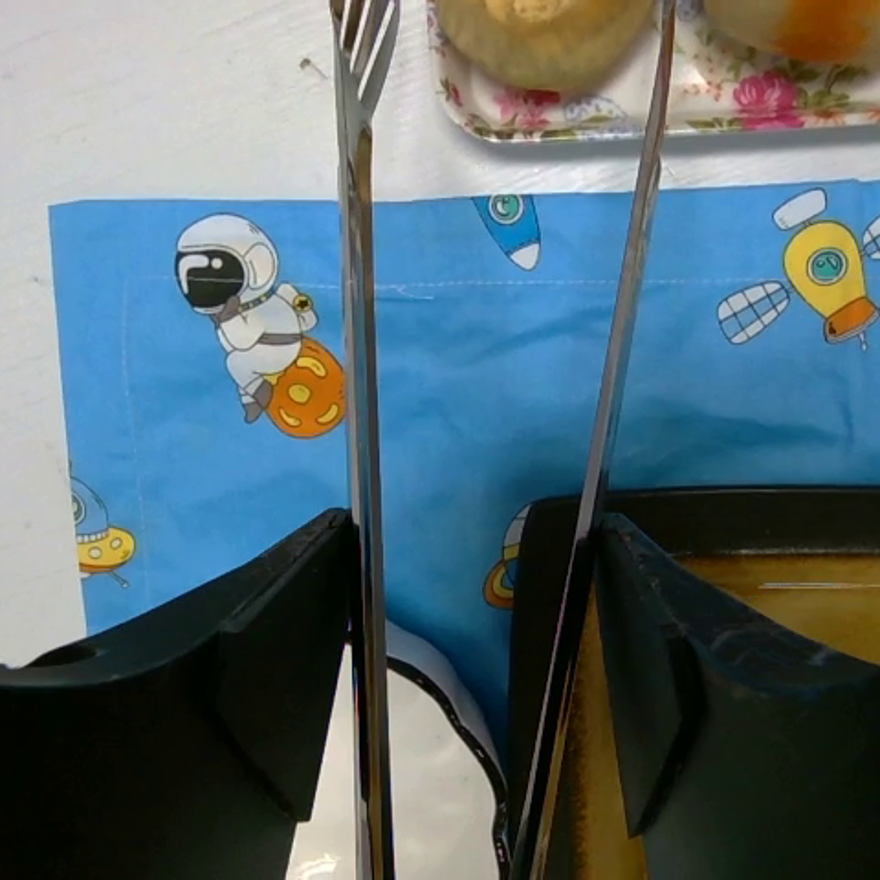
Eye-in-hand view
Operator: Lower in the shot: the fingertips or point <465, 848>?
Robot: Point <465, 848>.
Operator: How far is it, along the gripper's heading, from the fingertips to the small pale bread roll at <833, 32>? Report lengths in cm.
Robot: 11.9 centimetres.
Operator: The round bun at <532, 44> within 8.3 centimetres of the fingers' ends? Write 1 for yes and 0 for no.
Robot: 0
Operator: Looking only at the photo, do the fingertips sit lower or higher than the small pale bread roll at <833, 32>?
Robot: Lower.
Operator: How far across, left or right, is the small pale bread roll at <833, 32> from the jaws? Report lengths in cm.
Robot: Right: 9.1 centimetres.
